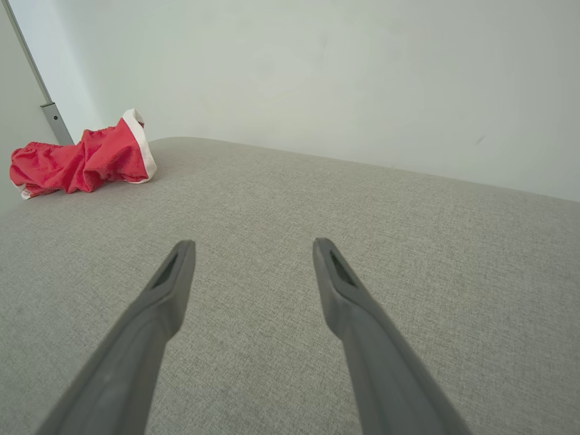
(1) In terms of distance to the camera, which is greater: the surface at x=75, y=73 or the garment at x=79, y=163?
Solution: the surface at x=75, y=73
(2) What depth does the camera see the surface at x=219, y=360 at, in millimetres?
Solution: ~179 millimetres
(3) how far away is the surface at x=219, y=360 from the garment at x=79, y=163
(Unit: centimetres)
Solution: ~37.3 centimetres
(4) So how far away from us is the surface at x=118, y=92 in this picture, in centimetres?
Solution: ~88.2 centimetres
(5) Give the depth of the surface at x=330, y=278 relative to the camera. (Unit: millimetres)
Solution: ~90 millimetres
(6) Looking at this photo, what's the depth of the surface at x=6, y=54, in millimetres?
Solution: ~764 millimetres
